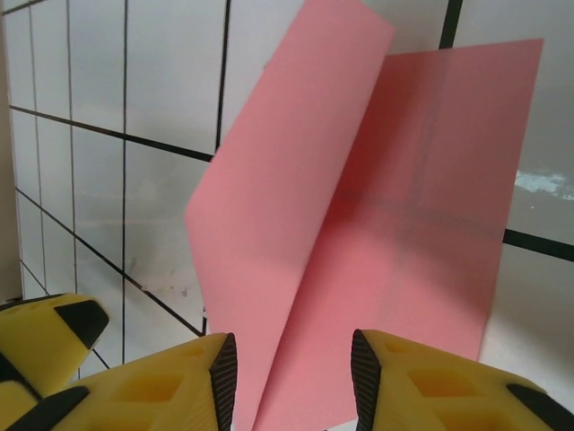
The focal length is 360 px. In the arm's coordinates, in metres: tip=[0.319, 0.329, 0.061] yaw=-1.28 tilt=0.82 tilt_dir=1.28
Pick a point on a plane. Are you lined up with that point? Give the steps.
Plane: at (378, 206)
Where the gripper would land if it went straight down: (375, 310)
Error right in the picture: about 0.003 m
Error up in the picture: about 0.037 m
Picture right, in the arm's axes = (cos(yaw), sin(yaw)) = (cos(-1.28), sin(-1.28)) = (0.287, -0.958)
Picture up, in the arm's axes = (-sin(yaw), cos(yaw)) = (0.958, 0.287)
Move = error right * picture right + error up * picture up = 0.003 * (0.287, -0.958) + 0.037 * (0.958, 0.287) = (0.036, 0.008) m
Goal = tip + move = (0.319, 0.329) + (0.036, 0.008) = (0.355, 0.337) m
Length of the move = sqrt(0.036^2 + 0.008^2) = 0.037 m
Lined up (within 0.02 m)? 0.037 >= 0.02, so no
